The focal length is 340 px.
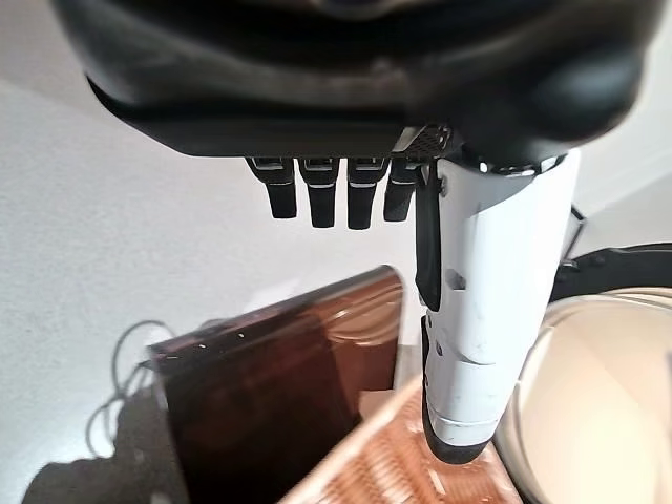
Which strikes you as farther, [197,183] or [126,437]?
[197,183]

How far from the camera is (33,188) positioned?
59.6 centimetres

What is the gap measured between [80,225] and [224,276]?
0.26 metres

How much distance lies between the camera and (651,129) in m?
1.30

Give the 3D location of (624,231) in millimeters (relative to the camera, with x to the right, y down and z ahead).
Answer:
(1149, -65, 1397)

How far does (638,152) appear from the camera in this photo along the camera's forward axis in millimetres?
1360

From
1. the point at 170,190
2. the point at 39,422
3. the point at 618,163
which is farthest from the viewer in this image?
the point at 618,163

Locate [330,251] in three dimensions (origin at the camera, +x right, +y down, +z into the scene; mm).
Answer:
(-36, 11, 831)

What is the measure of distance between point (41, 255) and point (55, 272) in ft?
0.12

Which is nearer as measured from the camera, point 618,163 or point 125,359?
point 125,359

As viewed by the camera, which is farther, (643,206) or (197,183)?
(643,206)

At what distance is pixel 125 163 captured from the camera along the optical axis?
27.38 inches

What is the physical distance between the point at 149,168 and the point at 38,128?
0.650 ft

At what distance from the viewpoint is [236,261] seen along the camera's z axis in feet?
2.32

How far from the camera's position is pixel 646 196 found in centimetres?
145.3

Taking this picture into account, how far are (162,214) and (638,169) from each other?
5.789 ft

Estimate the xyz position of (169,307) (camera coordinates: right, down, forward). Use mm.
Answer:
(-312, 107, 608)

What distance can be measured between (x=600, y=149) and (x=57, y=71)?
5.721 feet

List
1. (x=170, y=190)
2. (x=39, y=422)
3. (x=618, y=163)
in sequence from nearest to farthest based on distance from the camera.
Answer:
(x=39, y=422) < (x=170, y=190) < (x=618, y=163)

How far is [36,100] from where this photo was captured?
2.216ft

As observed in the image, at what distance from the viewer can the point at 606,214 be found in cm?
151.2

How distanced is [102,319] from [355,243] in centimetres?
54.7

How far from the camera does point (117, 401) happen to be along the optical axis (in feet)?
1.68
